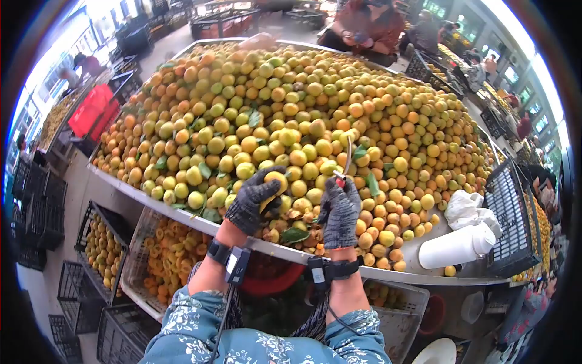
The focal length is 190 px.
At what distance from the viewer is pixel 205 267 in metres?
0.305

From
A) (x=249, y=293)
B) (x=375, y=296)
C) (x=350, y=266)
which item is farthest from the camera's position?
(x=249, y=293)

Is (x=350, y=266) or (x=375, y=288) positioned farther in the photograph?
(x=375, y=288)

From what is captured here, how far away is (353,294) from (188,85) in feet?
2.475

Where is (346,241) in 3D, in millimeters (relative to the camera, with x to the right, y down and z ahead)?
(98, 83, 306)

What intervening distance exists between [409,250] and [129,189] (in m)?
0.875

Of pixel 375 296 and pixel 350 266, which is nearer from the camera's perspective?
pixel 350 266

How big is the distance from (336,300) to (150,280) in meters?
0.823

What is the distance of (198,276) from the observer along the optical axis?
29.9 cm

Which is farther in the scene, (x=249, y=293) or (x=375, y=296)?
(x=249, y=293)

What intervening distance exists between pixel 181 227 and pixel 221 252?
1.371 feet

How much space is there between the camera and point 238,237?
329 millimetres

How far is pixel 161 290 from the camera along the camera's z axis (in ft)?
1.845

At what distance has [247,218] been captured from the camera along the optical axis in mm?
327

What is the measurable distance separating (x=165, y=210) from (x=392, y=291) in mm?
889

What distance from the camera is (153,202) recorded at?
1.371 feet

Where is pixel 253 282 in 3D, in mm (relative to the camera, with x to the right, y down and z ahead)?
(-146, 361, 684)

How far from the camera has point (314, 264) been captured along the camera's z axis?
339mm

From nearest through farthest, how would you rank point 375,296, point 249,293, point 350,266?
point 350,266 < point 375,296 < point 249,293

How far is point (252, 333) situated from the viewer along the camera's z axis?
0.958ft

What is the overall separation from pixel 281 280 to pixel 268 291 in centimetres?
7.9

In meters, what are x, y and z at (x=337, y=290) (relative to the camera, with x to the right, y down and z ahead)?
(0.089, 0.183, 0.309)

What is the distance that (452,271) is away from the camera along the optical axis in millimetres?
393
